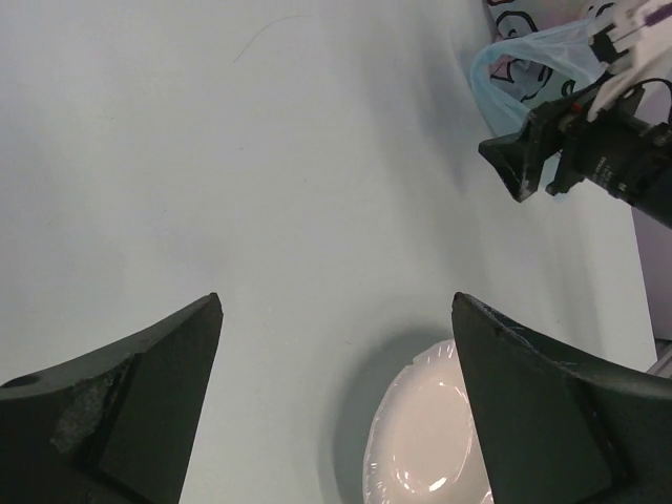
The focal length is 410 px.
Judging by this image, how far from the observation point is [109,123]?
26.8cm

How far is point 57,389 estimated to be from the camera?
0.067 m

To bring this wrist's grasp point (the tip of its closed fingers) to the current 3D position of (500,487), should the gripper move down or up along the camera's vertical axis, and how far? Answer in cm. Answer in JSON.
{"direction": "down", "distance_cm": 4.5}

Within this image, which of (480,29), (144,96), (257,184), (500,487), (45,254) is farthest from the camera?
(480,29)

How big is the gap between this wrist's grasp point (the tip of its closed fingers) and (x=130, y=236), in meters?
0.187

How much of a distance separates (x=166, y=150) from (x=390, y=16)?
0.890 ft

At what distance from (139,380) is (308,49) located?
0.337 m

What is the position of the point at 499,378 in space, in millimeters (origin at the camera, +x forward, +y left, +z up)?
(105, -41, -34)

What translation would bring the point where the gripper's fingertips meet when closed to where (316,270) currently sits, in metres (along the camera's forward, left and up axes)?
(0.196, 0.020, 0.000)

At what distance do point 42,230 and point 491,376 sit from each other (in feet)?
0.869

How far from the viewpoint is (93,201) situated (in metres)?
0.260

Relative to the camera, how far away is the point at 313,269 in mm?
343

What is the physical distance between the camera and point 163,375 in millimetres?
99

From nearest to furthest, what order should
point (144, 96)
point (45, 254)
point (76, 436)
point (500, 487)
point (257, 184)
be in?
point (76, 436), point (500, 487), point (45, 254), point (144, 96), point (257, 184)

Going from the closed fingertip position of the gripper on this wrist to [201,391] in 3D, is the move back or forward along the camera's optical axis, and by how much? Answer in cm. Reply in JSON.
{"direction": "back", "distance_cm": 2.3}

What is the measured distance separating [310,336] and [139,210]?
16.1cm

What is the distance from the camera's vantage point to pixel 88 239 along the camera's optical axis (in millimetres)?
257

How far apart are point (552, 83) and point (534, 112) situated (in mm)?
196

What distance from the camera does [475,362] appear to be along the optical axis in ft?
0.405

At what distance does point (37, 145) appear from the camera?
24.6 centimetres

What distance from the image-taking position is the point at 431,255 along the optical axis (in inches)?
16.45

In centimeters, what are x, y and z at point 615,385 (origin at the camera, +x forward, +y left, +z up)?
(6.7, -4.6, -2.3)

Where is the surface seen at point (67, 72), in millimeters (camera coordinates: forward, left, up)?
(258, 176, 112)

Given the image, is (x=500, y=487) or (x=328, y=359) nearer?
(x=500, y=487)

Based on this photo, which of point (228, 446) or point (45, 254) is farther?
point (228, 446)

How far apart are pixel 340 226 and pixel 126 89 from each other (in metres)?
0.191

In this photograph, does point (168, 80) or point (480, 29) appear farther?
point (480, 29)
